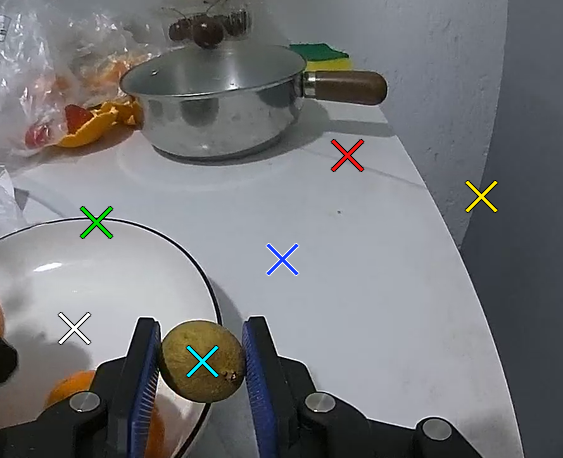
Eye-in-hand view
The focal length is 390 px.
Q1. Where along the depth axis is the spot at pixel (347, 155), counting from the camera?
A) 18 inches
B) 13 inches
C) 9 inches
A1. B)

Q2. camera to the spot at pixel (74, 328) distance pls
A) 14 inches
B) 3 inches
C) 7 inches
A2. C)

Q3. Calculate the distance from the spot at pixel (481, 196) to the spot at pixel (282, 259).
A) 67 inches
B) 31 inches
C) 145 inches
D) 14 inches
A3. D)

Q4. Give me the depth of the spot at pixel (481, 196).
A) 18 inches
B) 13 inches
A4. A)

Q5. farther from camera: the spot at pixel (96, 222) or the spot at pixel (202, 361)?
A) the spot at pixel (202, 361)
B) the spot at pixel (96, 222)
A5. B)

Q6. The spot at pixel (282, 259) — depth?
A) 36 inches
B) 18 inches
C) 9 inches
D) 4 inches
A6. C)

